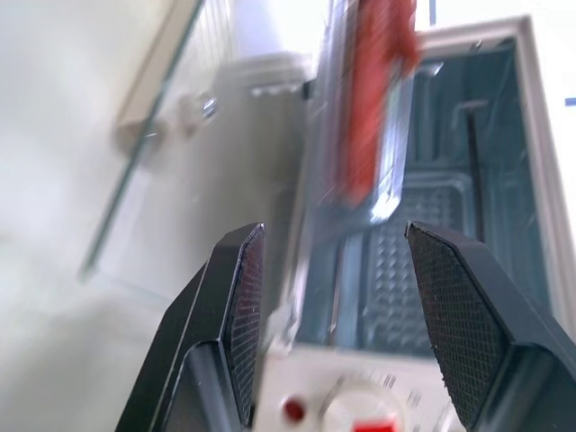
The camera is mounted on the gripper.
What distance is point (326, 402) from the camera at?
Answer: I'd estimate 18.5 centimetres.
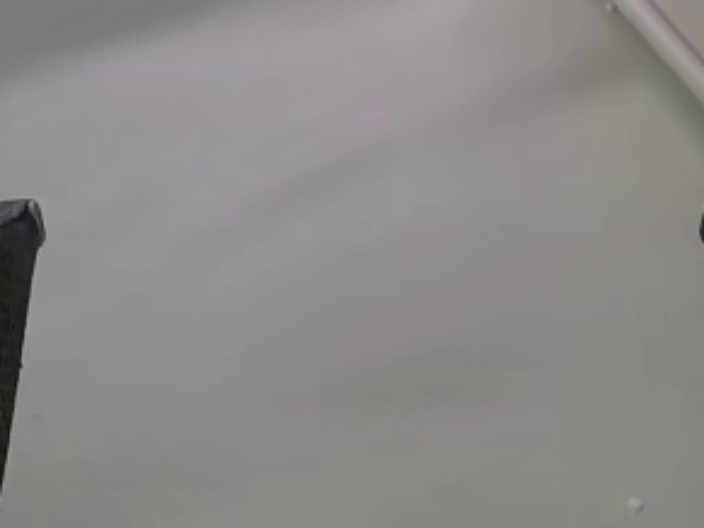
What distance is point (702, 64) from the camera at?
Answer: I'd estimate 23.5 centimetres.
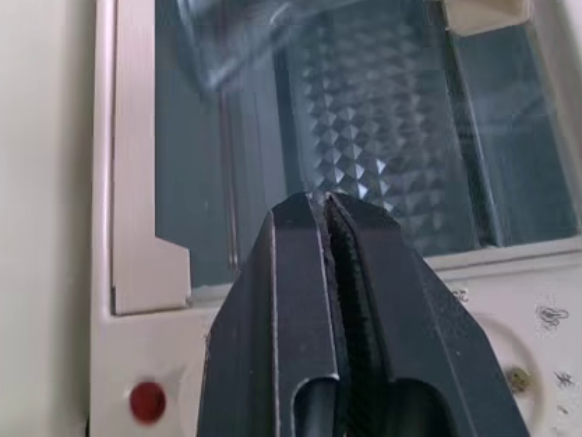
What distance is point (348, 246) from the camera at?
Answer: I'd estimate 7.8 centimetres.
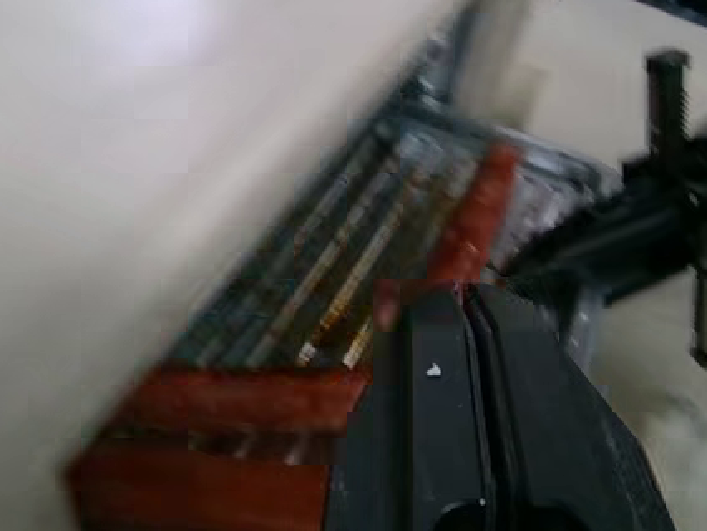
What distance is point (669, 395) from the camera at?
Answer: I'd estimate 28.3 centimetres.
